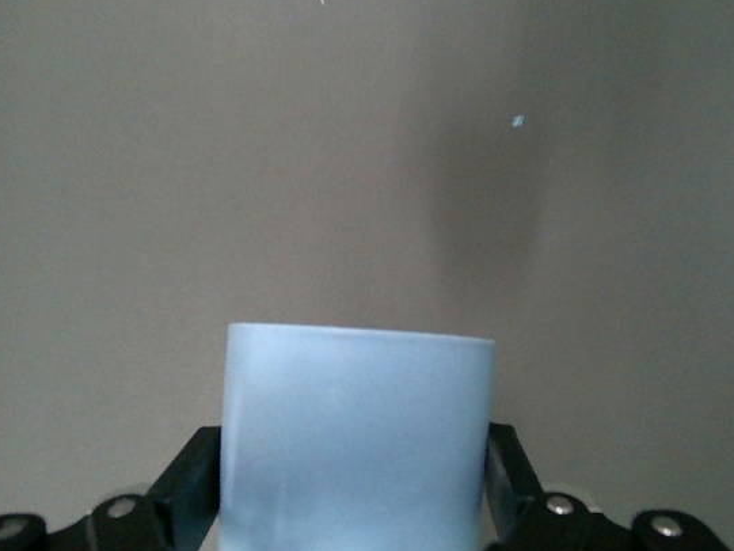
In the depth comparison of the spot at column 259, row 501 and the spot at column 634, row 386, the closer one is the spot at column 259, row 501.
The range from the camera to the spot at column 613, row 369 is thirty-nine centimetres.
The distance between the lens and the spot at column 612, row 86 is thirty-six centimetres.
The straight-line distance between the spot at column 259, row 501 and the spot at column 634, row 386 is thirty-five centimetres.
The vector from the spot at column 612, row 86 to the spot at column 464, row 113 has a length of eleven centimetres.
